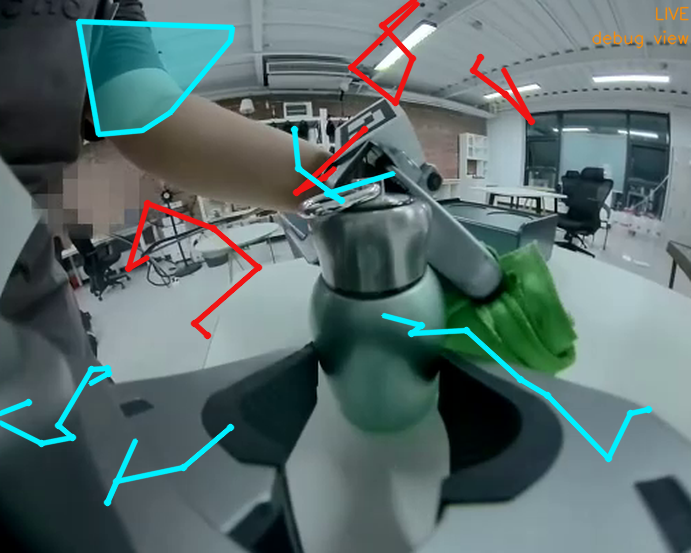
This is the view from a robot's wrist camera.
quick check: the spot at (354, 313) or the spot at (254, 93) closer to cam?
the spot at (354, 313)

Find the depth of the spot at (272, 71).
2.1 meters

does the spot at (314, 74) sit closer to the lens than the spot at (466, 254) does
no

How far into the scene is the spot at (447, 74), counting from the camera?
2.5 meters

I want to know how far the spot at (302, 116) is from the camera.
2.6 meters

